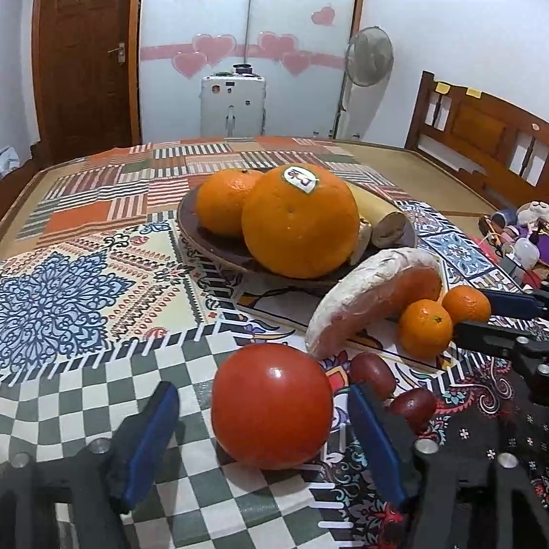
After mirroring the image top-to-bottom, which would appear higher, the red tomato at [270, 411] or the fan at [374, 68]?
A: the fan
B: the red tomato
B
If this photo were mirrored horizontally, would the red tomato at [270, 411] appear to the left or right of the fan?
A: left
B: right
B
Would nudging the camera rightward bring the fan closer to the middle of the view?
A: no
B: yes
B
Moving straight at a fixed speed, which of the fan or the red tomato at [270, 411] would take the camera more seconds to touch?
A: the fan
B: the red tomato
A
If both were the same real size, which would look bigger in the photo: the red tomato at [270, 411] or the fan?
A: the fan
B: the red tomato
B
